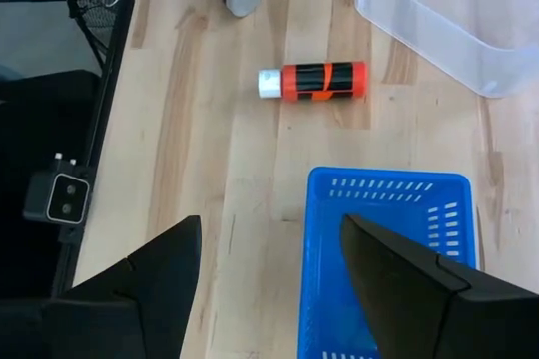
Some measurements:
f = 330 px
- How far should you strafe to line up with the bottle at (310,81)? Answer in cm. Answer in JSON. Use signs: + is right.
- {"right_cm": 4.6}
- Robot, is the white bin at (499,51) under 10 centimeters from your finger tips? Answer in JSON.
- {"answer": false}
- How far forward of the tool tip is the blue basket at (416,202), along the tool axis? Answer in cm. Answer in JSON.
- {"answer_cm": 15.4}
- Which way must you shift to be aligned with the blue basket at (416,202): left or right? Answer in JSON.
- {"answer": "right"}
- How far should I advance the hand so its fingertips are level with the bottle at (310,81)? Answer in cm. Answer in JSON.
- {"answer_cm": 21.1}
